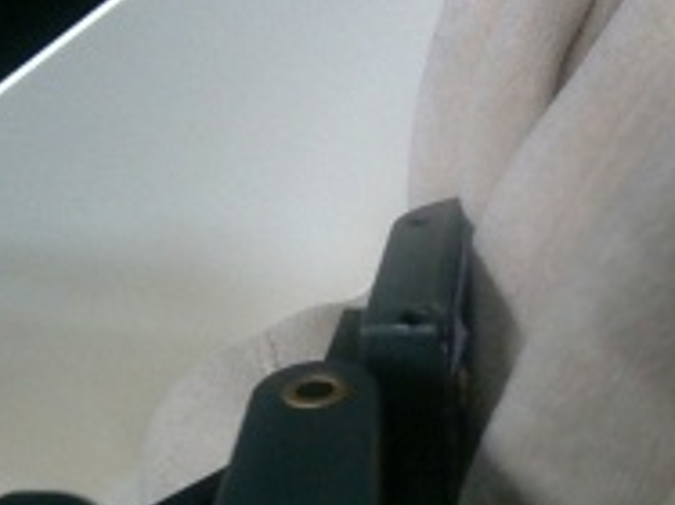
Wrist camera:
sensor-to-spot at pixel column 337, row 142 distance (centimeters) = 22
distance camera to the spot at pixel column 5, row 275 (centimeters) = 21
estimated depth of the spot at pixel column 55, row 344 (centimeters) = 23
